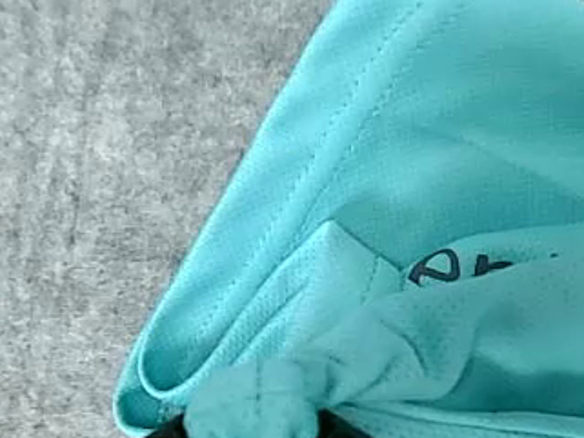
1. between the spot at pixel <292, 318> and the spot at pixel <368, 384> which is further from camera
spot at pixel <292, 318>
2. the depth at the spot at pixel <393, 168> in inches? No need to be exact.
7
3. Does the spot at pixel <128, 349> sit beyond the 10 inches mark from the camera? True or false?
false
4. For this image, determine the depth of the spot at pixel <117, 229>. Give it in inches. No need to be exact.
7
5. the depth at the spot at pixel <337, 278> in inches? No need to be exact.
7
6. Estimate the distance between the camera and the spot at pixel <175, 233>. Give it in inches. No need to be exact.
7
